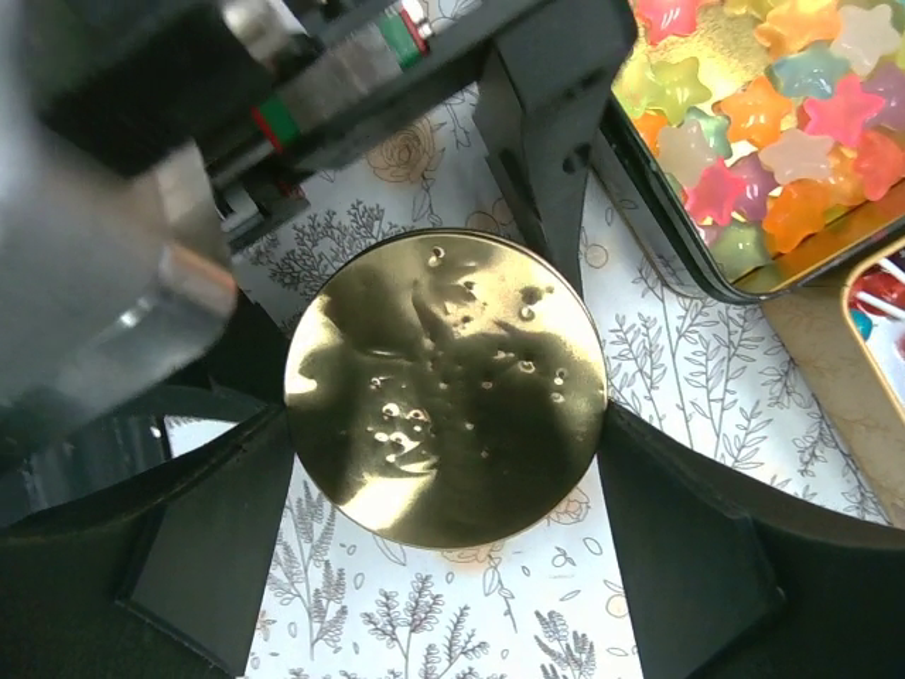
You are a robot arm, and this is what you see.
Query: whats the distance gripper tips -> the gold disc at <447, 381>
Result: 1.5 cm
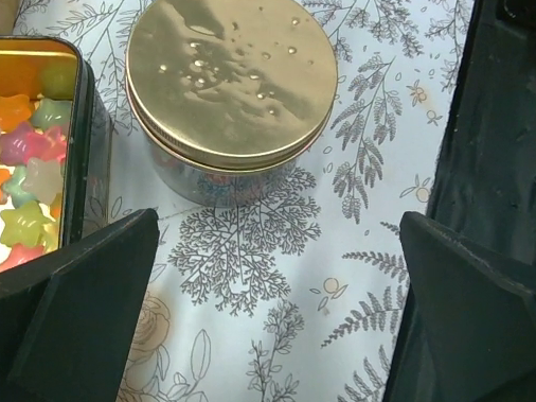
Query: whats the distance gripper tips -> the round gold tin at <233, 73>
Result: 5.8 cm
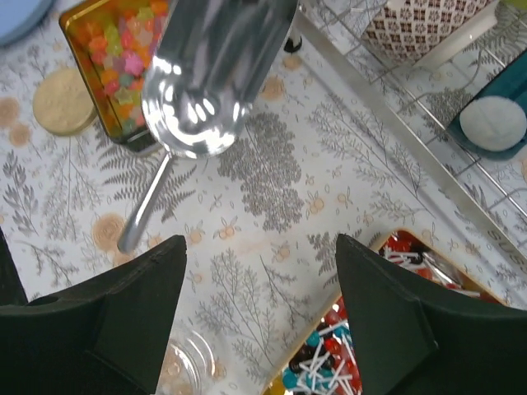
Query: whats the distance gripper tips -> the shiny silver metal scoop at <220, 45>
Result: 10.8 cm
